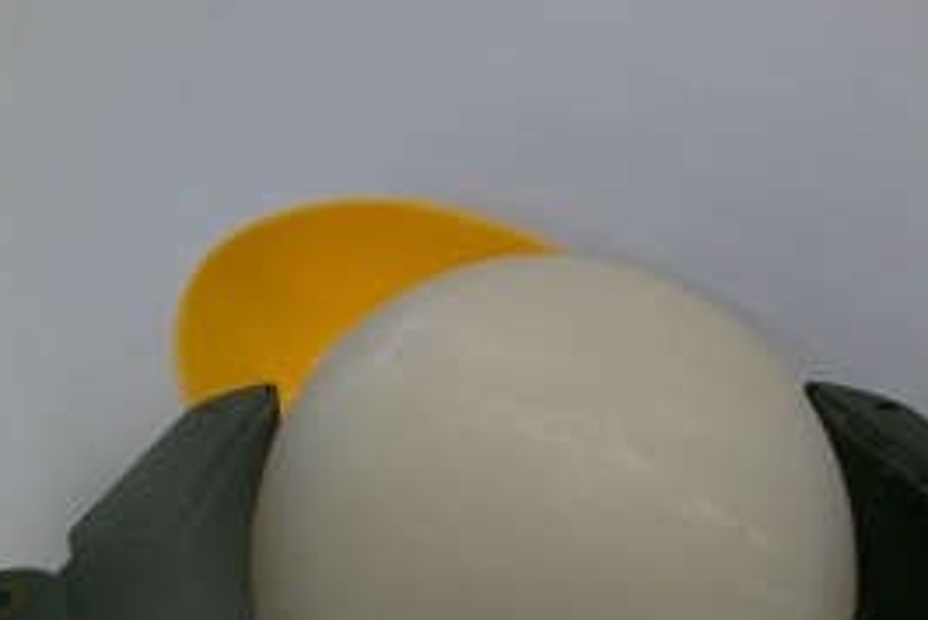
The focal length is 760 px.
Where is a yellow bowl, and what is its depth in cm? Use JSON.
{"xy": [299, 274], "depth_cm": 17.3}
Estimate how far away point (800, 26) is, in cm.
23.2
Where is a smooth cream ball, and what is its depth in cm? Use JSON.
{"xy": [551, 534], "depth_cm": 6.7}
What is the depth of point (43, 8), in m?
0.289
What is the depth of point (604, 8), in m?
0.247
